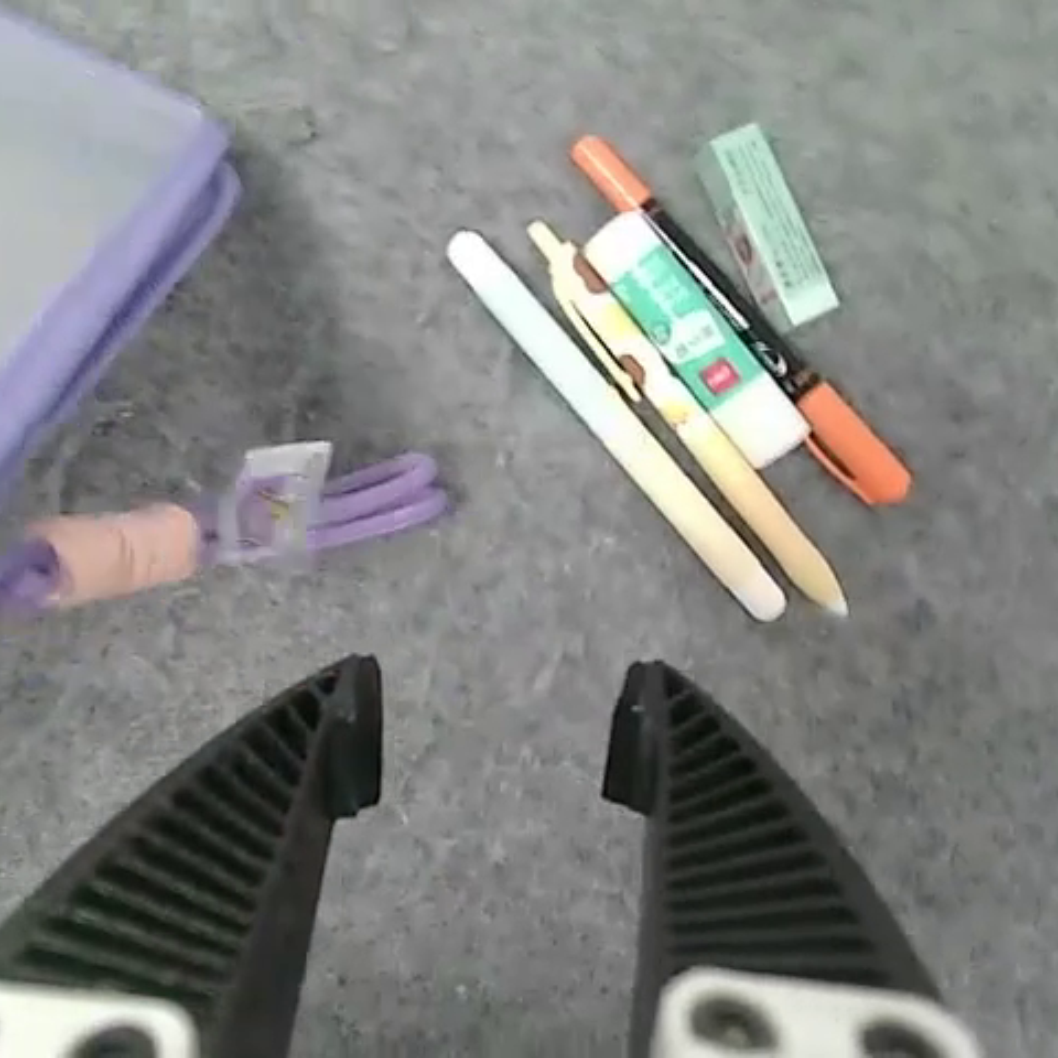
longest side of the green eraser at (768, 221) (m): 0.060
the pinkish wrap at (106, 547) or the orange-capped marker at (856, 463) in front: pinkish wrap
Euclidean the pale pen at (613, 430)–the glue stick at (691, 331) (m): 0.035
